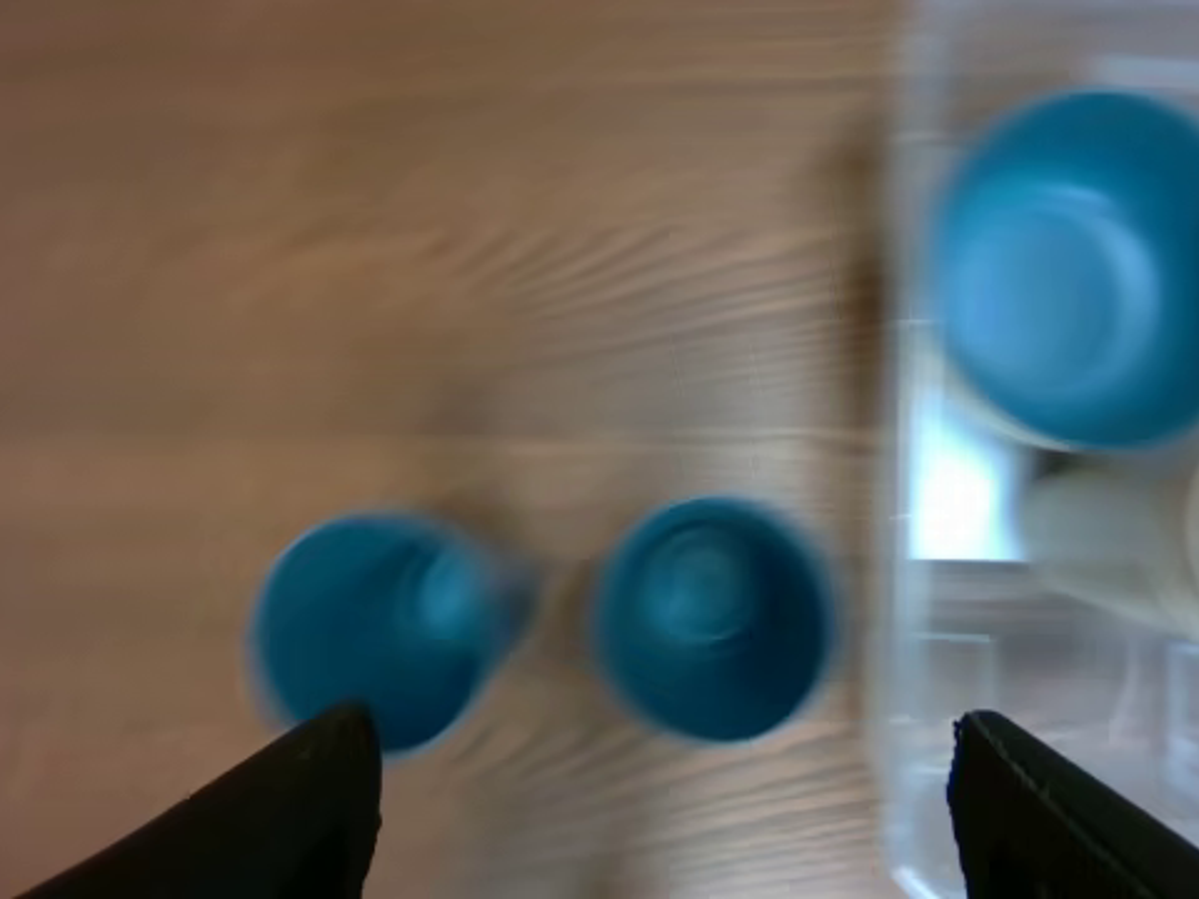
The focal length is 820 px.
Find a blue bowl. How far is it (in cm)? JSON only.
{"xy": [1105, 235], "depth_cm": 43.1}
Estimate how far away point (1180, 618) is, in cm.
30.6
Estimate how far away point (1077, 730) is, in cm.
44.7
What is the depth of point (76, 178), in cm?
48.3
